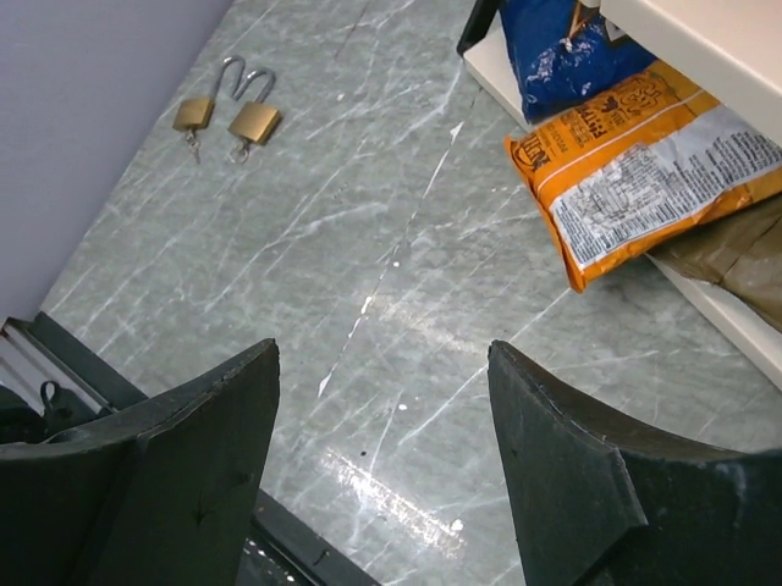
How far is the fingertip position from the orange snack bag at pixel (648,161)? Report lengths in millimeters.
296 millimeters
